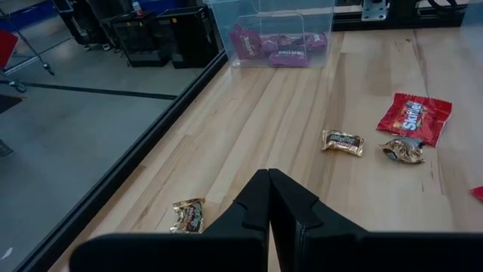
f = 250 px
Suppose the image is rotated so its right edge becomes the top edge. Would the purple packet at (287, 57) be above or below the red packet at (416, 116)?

Below.

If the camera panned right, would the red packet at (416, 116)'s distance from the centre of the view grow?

No.

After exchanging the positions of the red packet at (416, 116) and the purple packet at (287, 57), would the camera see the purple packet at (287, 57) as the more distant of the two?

No.

